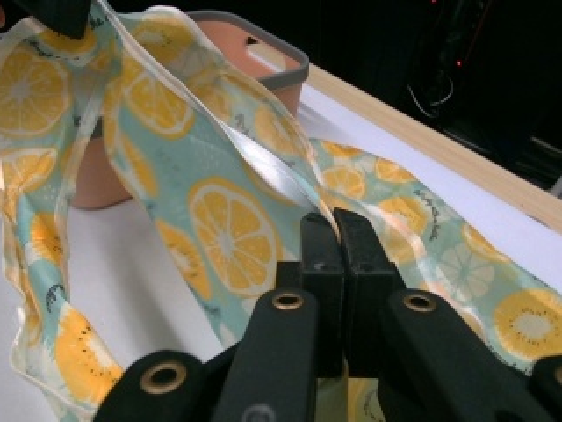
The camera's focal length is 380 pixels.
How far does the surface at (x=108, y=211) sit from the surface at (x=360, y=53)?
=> 159.5 cm
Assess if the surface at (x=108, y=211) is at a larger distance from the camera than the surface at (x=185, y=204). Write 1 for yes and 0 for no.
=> 1
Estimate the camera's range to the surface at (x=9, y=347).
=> Somewhere near 24.3 cm.
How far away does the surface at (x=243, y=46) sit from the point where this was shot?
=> 47.2 cm or so.
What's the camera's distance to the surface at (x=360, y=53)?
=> Close to 167.8 cm.
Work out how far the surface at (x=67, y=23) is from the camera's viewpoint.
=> Approximately 16.3 cm.
